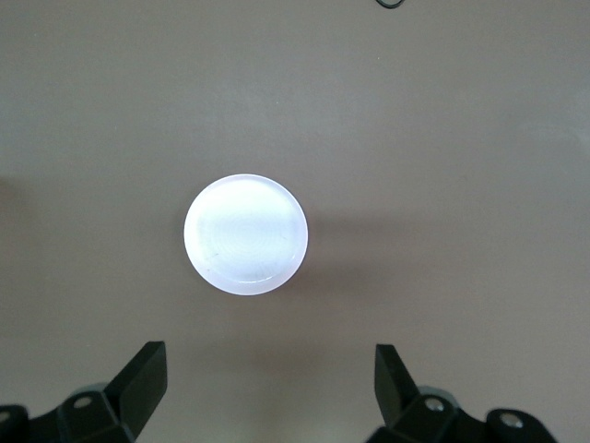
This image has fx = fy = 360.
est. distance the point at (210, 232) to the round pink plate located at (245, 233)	5.3 cm
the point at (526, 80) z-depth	52.3 cm
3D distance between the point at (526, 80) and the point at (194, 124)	49.4 cm
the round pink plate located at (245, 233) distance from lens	54.6 cm
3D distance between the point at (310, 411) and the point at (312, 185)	37.6 cm
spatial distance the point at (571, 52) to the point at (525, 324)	42.2 cm
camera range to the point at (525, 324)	58.1 cm
